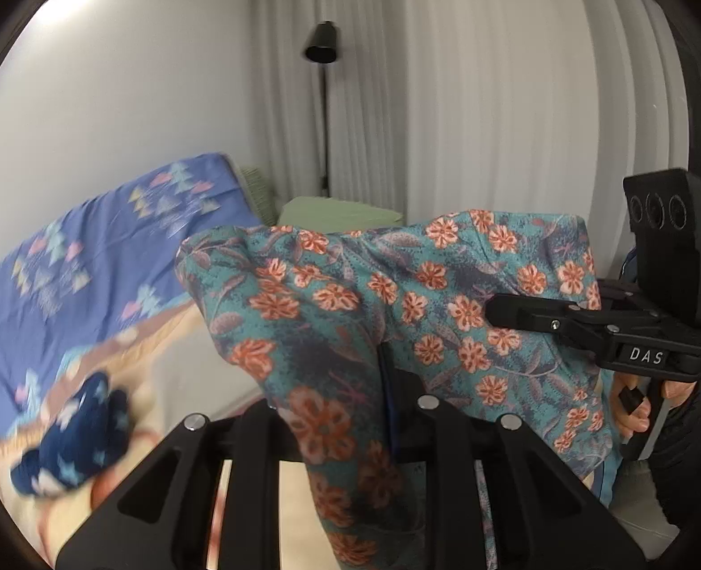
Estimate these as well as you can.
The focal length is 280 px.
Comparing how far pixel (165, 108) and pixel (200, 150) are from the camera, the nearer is pixel (165, 108).
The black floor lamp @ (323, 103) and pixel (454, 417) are 1248 mm apart.
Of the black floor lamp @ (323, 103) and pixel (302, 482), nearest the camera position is pixel (302, 482).
